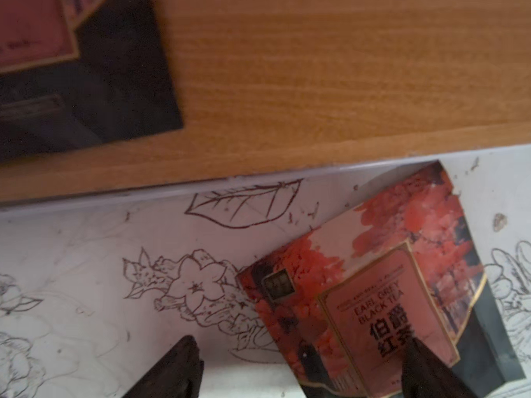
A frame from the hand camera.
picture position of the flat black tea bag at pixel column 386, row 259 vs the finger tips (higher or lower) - higher
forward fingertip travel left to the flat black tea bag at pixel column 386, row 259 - 1.1 cm
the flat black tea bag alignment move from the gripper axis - 2.9 cm to the right / 3.1 cm up
